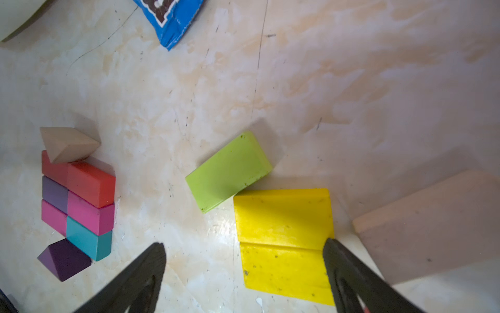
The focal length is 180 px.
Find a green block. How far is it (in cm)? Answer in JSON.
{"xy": [238, 165], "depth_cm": 11.9}
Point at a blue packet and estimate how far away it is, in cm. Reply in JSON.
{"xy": [170, 14], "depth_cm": 13.2}
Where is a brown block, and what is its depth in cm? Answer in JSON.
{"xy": [70, 146], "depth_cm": 17.3}
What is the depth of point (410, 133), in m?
0.095
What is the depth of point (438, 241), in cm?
8.6
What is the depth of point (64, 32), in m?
0.210
